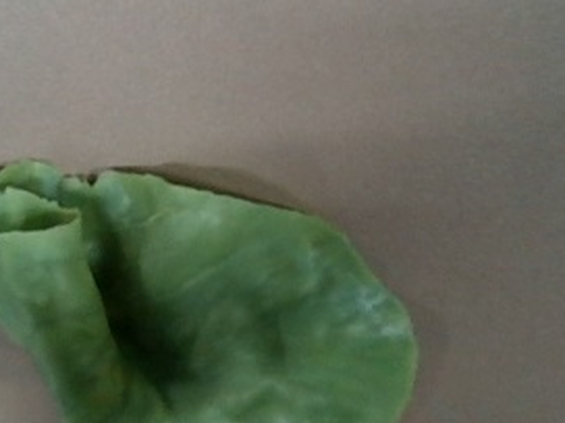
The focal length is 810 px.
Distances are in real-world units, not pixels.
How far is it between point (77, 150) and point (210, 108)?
0.030 metres

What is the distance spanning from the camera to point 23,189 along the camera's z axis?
167 mm

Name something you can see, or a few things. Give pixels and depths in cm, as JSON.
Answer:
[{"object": "lettuce", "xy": [171, 355], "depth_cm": 18.7}]

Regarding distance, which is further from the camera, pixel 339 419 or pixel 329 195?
pixel 339 419

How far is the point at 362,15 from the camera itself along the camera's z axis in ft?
0.530

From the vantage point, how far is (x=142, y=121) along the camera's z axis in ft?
0.551

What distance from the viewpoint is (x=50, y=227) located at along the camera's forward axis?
168 mm

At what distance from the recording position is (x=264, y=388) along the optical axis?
19.5cm

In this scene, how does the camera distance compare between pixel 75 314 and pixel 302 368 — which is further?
pixel 302 368

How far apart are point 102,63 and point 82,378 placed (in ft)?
0.219

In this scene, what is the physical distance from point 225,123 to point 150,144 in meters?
0.017

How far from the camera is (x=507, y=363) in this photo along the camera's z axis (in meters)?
0.200

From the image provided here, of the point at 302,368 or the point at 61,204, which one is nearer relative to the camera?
the point at 61,204

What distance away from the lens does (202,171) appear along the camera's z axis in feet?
0.570

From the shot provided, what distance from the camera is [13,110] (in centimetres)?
16.5

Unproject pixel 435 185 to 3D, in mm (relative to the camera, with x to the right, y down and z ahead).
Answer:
(32, -6, 179)

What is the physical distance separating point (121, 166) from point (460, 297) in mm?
83

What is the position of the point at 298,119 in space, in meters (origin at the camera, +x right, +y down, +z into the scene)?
(0.003, -0.019, 0.170)
